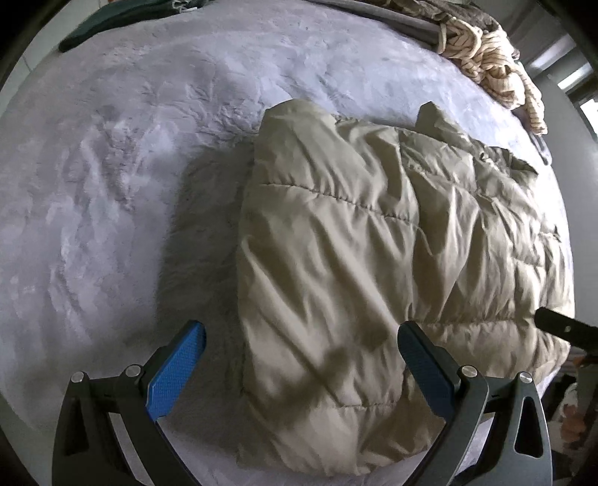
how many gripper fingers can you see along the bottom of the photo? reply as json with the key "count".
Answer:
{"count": 2}
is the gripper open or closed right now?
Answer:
the gripper is open.
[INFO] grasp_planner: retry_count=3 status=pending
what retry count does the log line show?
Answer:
3 retries
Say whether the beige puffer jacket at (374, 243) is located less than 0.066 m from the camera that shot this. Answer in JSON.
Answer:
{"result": false}
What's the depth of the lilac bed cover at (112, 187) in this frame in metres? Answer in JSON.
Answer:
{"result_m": 0.144}
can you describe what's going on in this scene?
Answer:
a black gripper with blue pads is positioned over a soft lilac-grey cover. a quilted beige puffy garment is laid out on it, and there's a dark green item at the top left and a bundle of cream, rope-like material at the top right.
